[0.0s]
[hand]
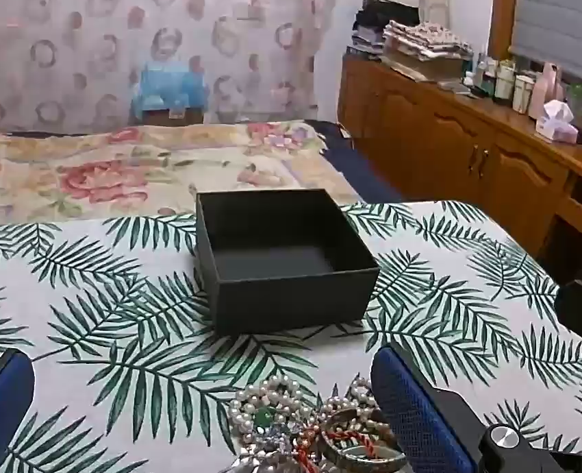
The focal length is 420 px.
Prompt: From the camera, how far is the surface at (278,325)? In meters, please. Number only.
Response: 0.32

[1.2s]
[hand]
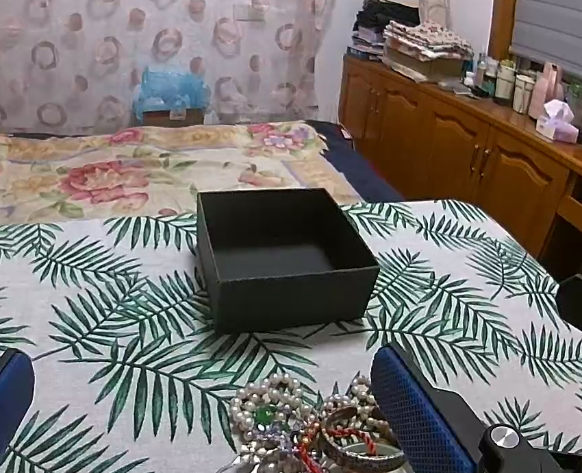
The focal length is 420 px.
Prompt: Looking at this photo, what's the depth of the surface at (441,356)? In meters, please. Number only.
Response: 0.33

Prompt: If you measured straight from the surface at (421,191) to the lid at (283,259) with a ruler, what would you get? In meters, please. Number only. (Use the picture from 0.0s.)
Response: 1.58

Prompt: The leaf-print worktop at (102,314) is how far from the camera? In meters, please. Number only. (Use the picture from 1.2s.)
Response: 0.31

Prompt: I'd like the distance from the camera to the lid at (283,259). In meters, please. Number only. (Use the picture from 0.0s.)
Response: 0.41

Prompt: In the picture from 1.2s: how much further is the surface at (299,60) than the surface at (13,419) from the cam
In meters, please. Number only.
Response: 2.07

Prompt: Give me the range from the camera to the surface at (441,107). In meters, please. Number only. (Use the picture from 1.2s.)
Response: 1.64

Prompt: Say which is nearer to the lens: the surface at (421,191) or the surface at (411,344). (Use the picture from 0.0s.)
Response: surface at (411,344)

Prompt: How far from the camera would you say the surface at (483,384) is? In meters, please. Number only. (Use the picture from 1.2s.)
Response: 0.31

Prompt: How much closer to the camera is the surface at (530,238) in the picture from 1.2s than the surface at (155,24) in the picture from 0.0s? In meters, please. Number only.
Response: 0.54

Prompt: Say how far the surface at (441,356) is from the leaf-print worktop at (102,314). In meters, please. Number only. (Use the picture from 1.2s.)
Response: 0.28

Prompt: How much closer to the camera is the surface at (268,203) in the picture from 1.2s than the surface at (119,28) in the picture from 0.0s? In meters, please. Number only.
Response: 1.36

